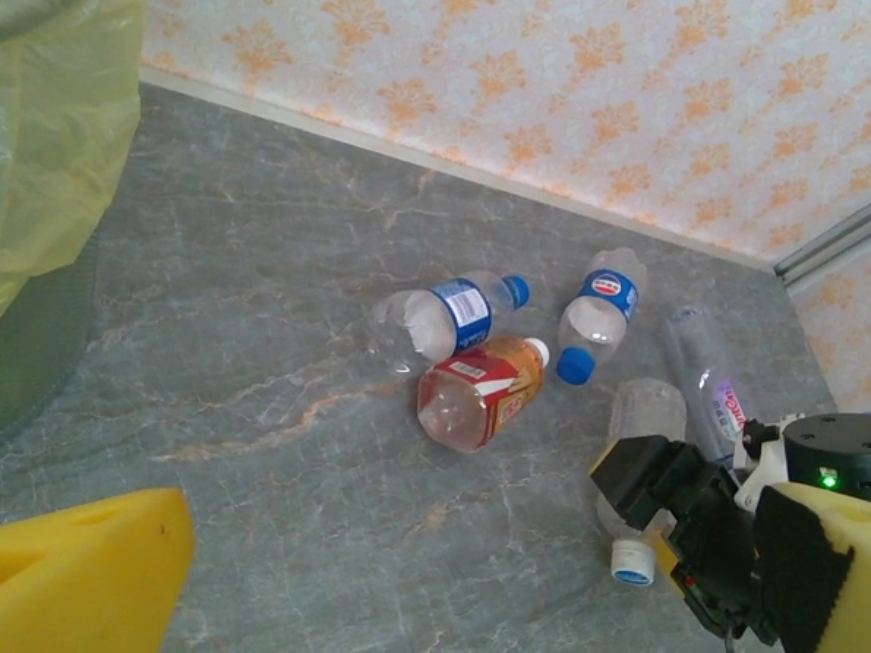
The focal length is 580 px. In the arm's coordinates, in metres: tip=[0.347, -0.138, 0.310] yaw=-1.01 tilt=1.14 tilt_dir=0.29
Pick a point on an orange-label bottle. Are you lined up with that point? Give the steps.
Orange-label bottle: at (482, 388)
Going straight down, the gripper lands at: (203, 648)
Error right in the image ≈ 0.132 m
Error up in the image ≈ 0.151 m
Image right, in the arm's axes = (cos(yaw), sin(yaw)) = (cos(-1.01), sin(-1.01)) = (0.532, -0.847)
Image up, in the arm's axes = (-sin(yaw), cos(yaw)) = (0.847, 0.532)
Move = error right × image right + error up × image up = 0.132 × (0.532, -0.847) + 0.151 × (0.847, 0.532) = (0.198, -0.031) m
New position = tip + move = (0.347, -0.138) + (0.198, -0.031) = (0.545, -0.169) m
Distance to move = √(0.198² + (-0.031)²) = 0.200 m
Lined up (within 0.02 m)? 0.200 ≥ 0.02, so no
